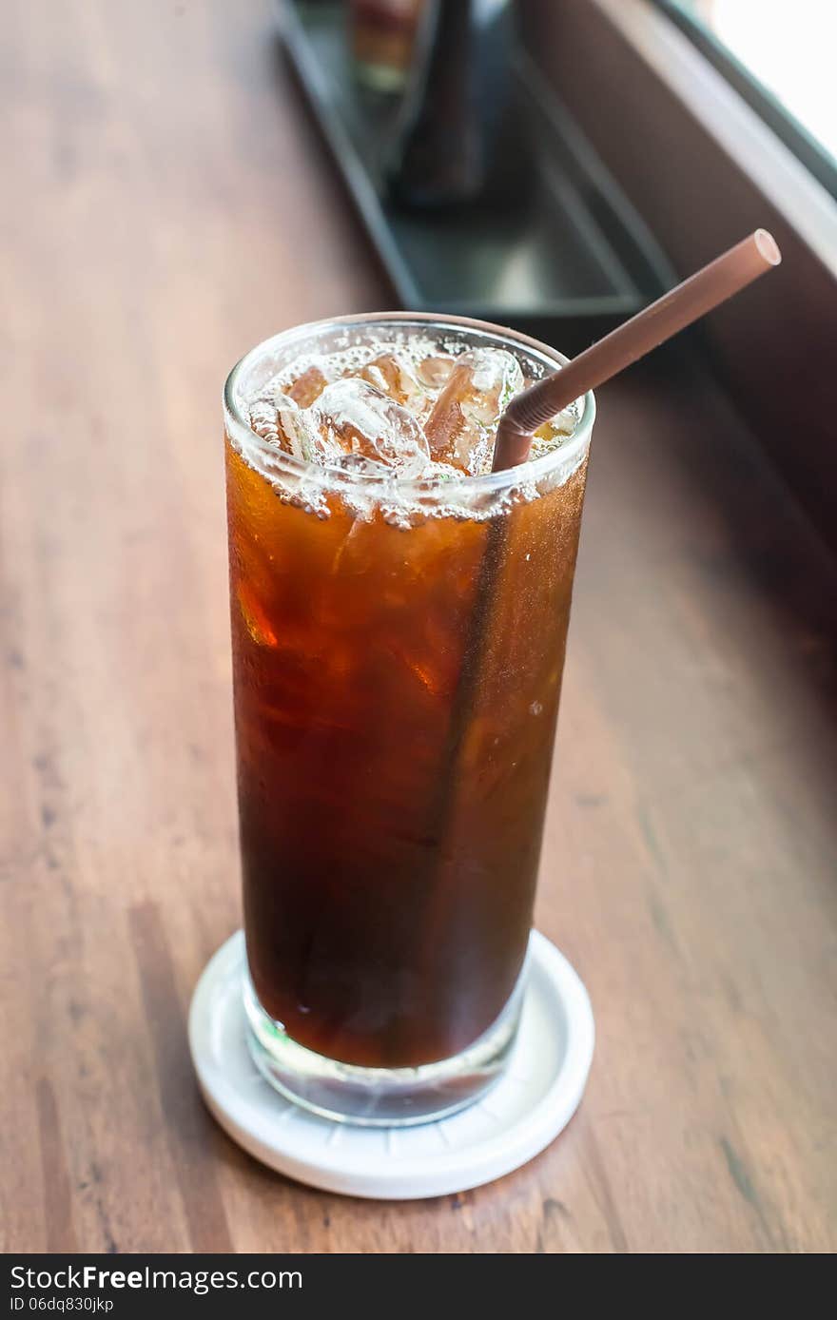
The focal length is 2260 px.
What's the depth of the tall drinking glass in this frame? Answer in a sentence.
The tall drinking glass sits 46.8 centimetres from the camera.
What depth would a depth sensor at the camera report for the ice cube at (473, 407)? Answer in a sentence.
The photo places the ice cube at (473, 407) at a depth of 47.3 centimetres.
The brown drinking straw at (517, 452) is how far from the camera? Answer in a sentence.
From the lens, the brown drinking straw at (517, 452) is about 44.4 centimetres away.
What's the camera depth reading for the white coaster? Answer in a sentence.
The white coaster has a depth from the camera of 51.0 centimetres.
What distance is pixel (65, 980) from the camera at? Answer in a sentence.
From where the picture was taken, pixel (65, 980) is about 55.2 centimetres away.
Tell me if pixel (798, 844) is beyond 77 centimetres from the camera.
no
